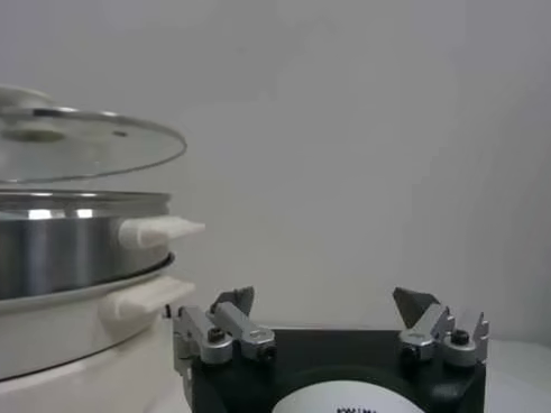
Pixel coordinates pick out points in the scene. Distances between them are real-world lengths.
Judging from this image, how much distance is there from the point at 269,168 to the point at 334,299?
0.244m

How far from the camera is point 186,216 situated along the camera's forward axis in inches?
25.93

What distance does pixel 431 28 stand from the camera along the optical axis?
0.553 metres

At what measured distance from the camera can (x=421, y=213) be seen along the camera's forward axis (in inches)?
22.55

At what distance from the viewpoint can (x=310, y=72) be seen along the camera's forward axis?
59.9cm

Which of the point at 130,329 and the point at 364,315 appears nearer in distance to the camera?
the point at 130,329

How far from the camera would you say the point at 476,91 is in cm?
54.5

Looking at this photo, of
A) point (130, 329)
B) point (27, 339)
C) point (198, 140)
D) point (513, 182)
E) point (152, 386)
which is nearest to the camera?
point (27, 339)

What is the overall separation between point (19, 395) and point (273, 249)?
0.398 meters

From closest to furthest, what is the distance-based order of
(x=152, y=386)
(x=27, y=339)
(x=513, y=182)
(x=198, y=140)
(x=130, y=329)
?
(x=27, y=339), (x=130, y=329), (x=152, y=386), (x=513, y=182), (x=198, y=140)

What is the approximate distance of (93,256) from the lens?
0.301 meters

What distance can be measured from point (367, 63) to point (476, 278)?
387mm

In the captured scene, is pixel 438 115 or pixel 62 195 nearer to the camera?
pixel 62 195

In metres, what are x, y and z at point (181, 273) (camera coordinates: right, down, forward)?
(-0.164, 0.117, 0.662)

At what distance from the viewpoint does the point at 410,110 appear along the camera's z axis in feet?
1.863

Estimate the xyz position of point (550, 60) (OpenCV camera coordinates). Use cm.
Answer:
(41.7, -22.2, 51.9)

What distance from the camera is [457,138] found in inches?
21.85

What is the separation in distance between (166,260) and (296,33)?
426mm

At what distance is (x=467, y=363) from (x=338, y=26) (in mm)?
569

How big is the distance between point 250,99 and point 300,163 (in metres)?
0.136

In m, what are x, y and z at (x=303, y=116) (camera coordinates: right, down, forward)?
(0.047, -0.149, 0.605)

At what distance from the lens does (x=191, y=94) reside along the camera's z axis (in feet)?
2.120

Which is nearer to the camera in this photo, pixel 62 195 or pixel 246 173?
pixel 62 195
